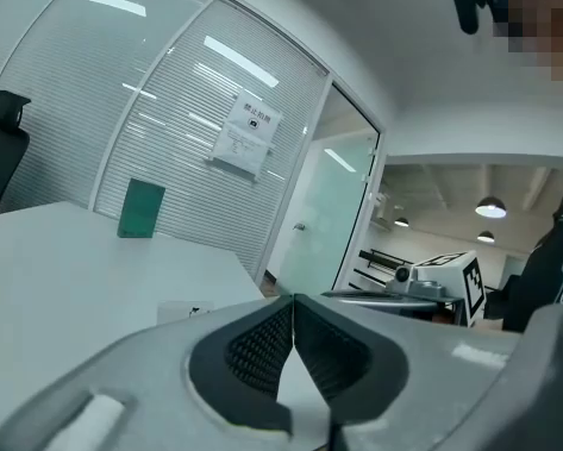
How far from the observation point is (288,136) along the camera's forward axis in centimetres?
121.0

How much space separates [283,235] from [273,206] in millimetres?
1491

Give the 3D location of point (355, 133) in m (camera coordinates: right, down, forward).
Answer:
(0.954, -1.189, 2.034)

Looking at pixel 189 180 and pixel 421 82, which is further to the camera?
pixel 421 82

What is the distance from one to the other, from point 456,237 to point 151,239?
574.5cm

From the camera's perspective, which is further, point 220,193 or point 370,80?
point 370,80

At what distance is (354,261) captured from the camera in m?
1.837

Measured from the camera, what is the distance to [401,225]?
15.632 ft

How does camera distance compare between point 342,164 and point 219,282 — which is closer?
point 219,282

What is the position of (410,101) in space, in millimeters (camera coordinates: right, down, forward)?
(1706, -1636, 1717)

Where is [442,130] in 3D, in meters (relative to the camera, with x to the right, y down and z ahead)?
(1.749, -1.012, 1.357)

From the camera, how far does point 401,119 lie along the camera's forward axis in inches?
70.39

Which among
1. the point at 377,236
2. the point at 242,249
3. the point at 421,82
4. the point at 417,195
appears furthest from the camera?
the point at 377,236

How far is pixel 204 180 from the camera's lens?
1.007 m

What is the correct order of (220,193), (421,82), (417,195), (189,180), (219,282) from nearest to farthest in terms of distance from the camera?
1. (219,282)
2. (189,180)
3. (220,193)
4. (421,82)
5. (417,195)

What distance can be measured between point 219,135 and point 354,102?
4.752 ft

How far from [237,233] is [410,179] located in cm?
477.2

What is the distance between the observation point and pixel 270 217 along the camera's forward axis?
127.2 cm

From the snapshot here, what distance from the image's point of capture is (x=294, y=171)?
1.278m

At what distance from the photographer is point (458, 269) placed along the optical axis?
123 mm

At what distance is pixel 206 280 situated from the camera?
63.9 centimetres

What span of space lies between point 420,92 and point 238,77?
233.8 cm

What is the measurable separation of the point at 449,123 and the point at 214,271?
2.530 meters
